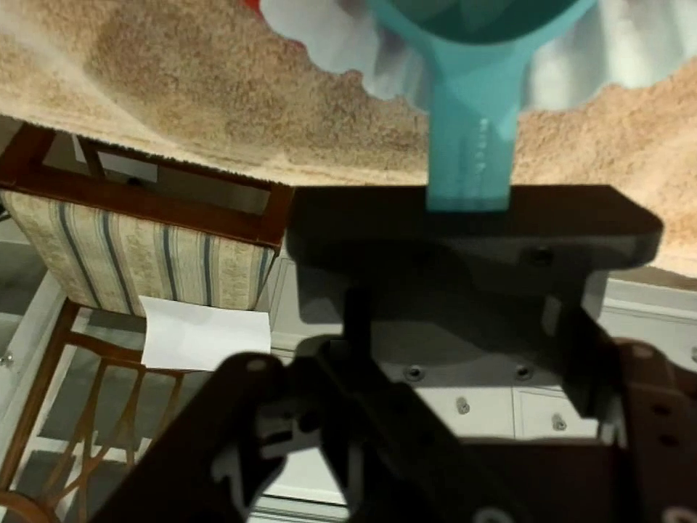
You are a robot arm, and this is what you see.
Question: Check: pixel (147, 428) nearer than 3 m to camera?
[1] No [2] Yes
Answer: [2] Yes

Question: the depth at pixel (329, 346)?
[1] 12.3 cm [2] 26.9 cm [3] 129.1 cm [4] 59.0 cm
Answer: [1] 12.3 cm

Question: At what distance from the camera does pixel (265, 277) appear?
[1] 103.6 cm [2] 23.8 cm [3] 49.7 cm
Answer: [1] 103.6 cm

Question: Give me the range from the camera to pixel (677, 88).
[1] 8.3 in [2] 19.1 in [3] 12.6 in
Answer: [1] 8.3 in

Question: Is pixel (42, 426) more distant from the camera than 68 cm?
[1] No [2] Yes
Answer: [2] Yes

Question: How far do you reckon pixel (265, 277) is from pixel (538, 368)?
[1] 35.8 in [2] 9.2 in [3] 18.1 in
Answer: [1] 35.8 in

